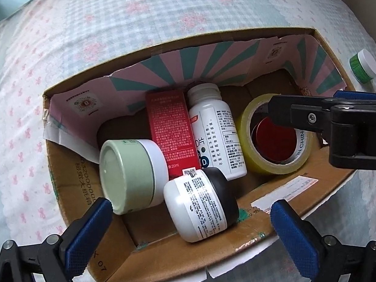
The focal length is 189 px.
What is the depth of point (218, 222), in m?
0.13
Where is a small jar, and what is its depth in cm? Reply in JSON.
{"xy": [200, 206], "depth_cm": 12.6}
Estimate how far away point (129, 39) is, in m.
0.25
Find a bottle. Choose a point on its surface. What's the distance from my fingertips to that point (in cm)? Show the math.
Where the fingertips would meet: at (192, 196), depth ≈ 13.1 cm
Bottle: at (217, 131), depth ≈ 18.3 cm
Ahead = object depth - fingertip depth = 18.3 - 13.1 = 5.2 cm
Right of the fingertips ≈ 2.4 cm
Down from the fingertips ≈ -5.0 cm
Distance = √(ahead² + right² + down²) = √(5.2² + 2.4² + (-5.0)²) = 7.6 cm
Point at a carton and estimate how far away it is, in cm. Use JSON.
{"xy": [169, 128], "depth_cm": 18.5}
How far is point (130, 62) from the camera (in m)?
0.14
